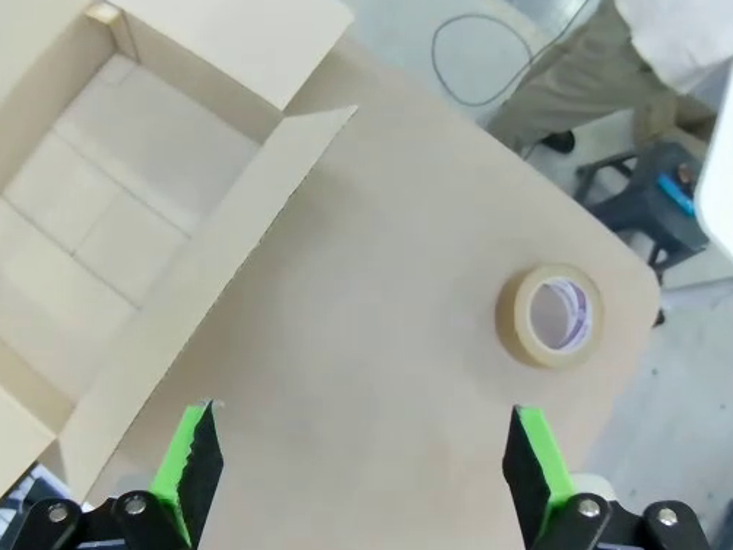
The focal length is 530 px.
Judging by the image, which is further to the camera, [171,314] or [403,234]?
[403,234]

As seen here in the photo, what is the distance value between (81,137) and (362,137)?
0.319 m

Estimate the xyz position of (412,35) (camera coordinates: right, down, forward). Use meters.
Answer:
(0.159, -0.787, 1.623)

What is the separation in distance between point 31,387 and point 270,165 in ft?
1.056

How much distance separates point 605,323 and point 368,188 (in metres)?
0.326

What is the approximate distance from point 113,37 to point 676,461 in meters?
1.972

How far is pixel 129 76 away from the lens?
53.7 centimetres

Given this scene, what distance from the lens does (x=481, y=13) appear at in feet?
5.547

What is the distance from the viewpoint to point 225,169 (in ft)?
1.781

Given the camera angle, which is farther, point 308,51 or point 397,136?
point 397,136

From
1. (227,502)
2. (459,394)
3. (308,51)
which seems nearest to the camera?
(308,51)

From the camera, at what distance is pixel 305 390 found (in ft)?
1.732

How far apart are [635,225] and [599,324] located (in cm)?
90.4

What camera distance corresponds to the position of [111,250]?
1.674ft

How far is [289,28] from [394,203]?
21.7cm

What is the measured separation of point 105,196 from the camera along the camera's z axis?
0.516m

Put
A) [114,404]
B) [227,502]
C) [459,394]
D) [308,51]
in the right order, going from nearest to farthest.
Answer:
[114,404], [308,51], [227,502], [459,394]

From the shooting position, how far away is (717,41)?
2.344 feet

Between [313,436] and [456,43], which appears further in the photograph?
[456,43]

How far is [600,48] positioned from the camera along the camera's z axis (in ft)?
2.978

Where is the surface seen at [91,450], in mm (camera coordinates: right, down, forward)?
(-189, 123, 319)

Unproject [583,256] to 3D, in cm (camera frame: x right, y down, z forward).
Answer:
(26.1, -2.2, 60.3)

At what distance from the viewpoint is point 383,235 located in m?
0.564
